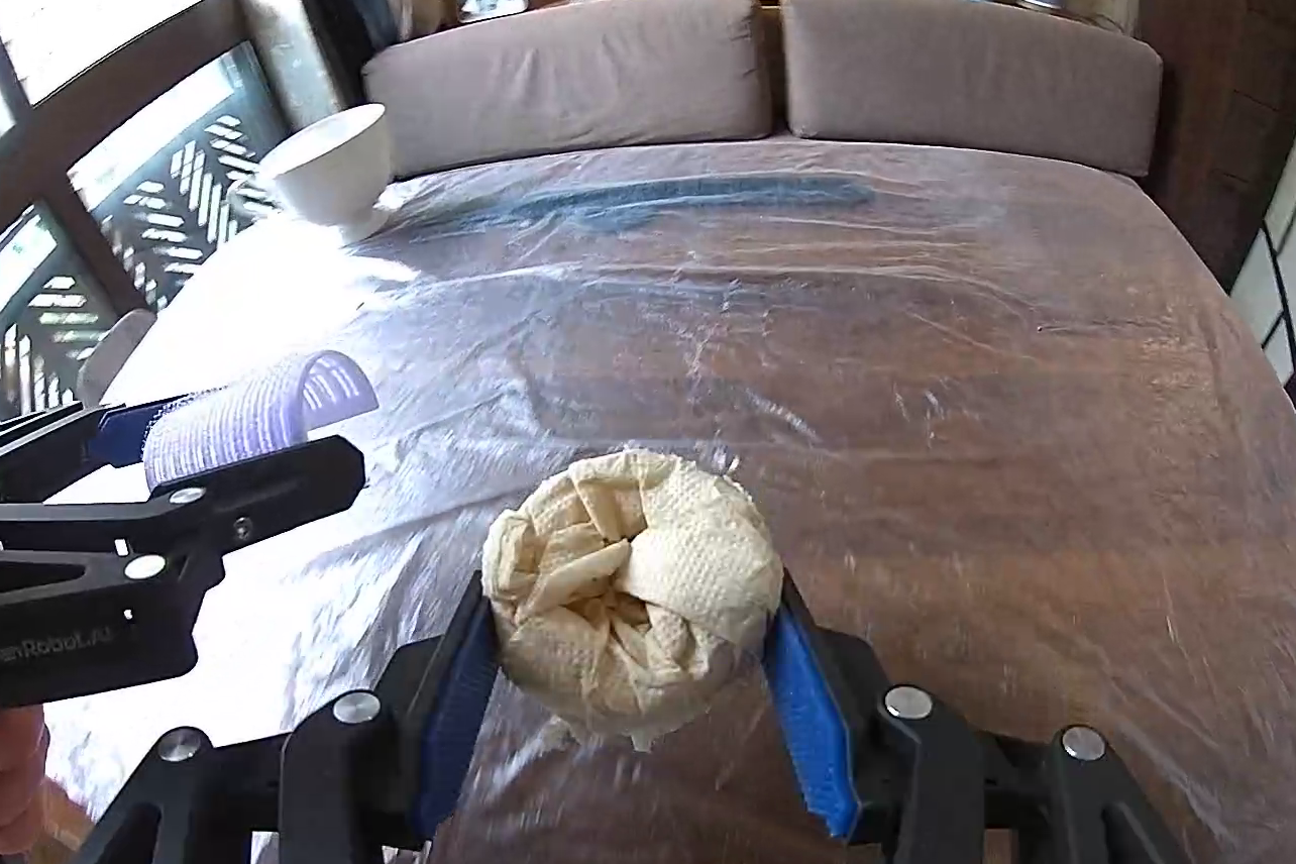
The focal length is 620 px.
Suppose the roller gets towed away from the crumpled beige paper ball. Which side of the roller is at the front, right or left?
left

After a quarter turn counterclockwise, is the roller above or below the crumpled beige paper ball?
below

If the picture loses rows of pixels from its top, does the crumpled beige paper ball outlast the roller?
yes

